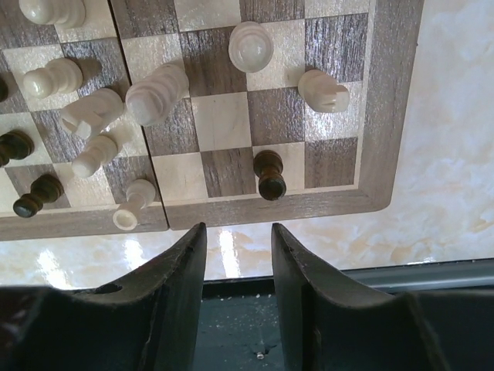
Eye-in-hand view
From the camera's view, is it false that the pale pawn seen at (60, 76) is to the right of the gripper? Return JSON. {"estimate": "yes"}
If the pale pawn were slid left in the camera's view with the gripper held still, would the two get closer? Return JSON. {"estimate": "no"}
